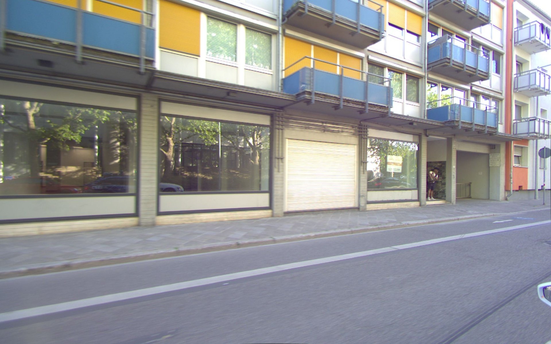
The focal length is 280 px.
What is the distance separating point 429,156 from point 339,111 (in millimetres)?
8356

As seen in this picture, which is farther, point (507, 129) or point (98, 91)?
point (507, 129)

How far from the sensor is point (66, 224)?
265 inches

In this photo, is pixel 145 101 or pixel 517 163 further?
pixel 517 163

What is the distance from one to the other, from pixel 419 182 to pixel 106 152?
1922 centimetres

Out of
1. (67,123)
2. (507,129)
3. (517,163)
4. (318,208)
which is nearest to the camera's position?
(318,208)

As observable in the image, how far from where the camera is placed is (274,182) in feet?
31.1

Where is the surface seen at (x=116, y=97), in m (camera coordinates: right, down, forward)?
(-4.14, -1.89, 7.25)

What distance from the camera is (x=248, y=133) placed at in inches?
455

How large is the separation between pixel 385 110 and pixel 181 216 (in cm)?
773

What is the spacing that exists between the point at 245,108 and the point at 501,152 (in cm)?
1736

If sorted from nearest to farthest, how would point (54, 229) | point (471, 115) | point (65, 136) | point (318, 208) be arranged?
1. point (54, 229)
2. point (318, 208)
3. point (471, 115)
4. point (65, 136)

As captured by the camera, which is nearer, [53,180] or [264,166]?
[264,166]

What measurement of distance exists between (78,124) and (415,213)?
1436 centimetres

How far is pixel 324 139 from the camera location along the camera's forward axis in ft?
34.8

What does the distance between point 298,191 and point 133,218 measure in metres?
5.33

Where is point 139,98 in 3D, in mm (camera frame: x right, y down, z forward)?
(-3617, -1898, 7386)

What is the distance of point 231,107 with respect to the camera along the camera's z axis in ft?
28.6

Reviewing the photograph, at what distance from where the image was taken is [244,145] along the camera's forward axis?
39.2 ft

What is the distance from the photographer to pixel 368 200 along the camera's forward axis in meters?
11.9

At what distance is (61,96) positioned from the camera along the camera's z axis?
6.67 m

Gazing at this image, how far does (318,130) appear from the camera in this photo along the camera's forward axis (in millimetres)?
10456

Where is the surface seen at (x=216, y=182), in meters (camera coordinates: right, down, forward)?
(-3.12, 0.42, 14.40)
